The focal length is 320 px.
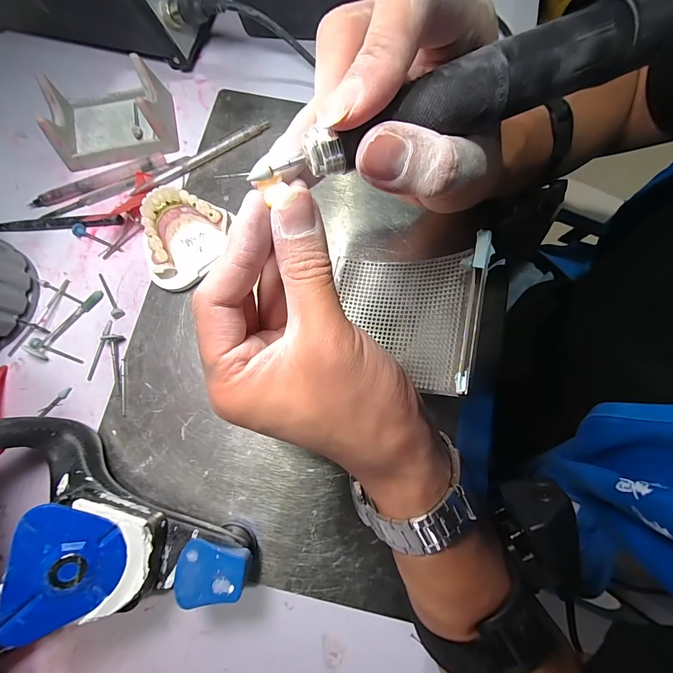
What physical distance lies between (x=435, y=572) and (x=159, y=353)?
23.7 cm

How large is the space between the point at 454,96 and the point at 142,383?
26.7 centimetres

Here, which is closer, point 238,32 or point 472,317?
point 472,317

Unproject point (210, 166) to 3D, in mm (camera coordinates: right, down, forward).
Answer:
(-115, -155, 290)

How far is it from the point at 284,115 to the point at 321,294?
0.265 meters

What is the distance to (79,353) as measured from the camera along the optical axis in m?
0.256

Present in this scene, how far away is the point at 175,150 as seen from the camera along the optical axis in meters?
0.293

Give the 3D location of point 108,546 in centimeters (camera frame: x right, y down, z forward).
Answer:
(-13.0, 12.0, 18.1)

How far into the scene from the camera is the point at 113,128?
0.955ft

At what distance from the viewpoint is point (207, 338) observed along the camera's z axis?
0.123 metres

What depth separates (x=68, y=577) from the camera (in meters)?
0.170

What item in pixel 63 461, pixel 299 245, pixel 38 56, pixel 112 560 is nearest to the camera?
pixel 299 245

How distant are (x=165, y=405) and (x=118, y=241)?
15.0 cm

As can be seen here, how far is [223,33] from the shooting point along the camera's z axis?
12.54 inches

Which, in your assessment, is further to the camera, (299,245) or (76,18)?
(76,18)

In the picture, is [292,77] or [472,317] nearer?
[472,317]

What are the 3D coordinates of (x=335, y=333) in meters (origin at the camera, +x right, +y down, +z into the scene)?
(0.000, -0.001, 0.118)

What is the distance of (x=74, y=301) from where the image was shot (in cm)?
26.3

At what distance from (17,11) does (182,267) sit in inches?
11.60

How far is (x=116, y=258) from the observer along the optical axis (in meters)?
0.272

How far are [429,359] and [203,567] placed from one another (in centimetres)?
18.8

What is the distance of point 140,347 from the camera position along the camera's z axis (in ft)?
0.838

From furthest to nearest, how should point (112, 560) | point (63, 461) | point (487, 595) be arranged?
1. point (63, 461)
2. point (112, 560)
3. point (487, 595)
